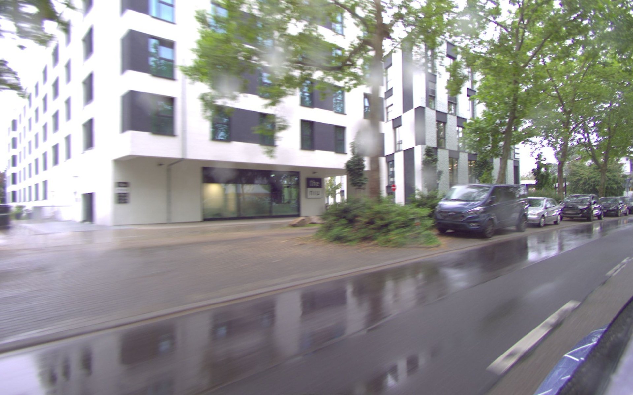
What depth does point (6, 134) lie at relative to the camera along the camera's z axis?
212ft

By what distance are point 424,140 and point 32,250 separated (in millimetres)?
30246

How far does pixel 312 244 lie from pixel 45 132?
39311 mm

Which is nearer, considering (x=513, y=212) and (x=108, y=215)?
(x=513, y=212)

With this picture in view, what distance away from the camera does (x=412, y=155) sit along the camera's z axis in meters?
33.3

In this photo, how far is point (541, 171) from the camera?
132 feet

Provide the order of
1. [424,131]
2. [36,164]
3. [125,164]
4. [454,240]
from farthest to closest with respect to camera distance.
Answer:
[36,164]
[424,131]
[125,164]
[454,240]

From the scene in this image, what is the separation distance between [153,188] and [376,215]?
49.7ft

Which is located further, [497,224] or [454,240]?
[497,224]

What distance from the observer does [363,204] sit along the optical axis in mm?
11984

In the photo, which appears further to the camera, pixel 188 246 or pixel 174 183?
pixel 174 183

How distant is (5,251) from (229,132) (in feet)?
41.4

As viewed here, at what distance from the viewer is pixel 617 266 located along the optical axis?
6.94m

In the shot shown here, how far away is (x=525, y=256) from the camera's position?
8128 millimetres

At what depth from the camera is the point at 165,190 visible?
20.5 metres

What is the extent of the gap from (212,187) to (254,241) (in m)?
61.6

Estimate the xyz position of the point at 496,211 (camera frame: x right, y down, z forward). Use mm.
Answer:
(6796, 646, 12079)

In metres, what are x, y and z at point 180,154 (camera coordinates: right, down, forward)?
(-7.36, -2.12, 18.24)

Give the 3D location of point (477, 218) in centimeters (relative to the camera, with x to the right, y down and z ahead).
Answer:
(584, 82, 1153)

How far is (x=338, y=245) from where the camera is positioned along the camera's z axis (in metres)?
9.79

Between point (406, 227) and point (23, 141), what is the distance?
6204 cm

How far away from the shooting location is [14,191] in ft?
189

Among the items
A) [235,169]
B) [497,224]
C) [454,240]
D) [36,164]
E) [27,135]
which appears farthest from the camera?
[27,135]
